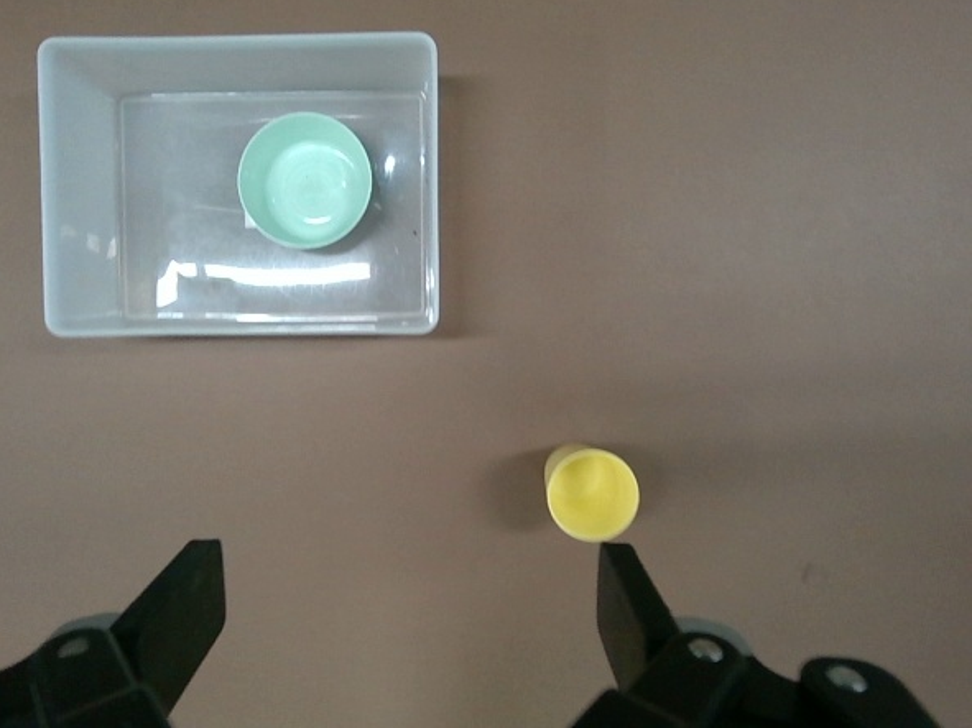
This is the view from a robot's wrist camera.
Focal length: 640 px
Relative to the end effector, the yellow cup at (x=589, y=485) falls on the right.
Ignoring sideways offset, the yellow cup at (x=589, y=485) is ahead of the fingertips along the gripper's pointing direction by 0.40 m.
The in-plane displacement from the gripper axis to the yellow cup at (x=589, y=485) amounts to 0.13 m to the right and 0.10 m down.
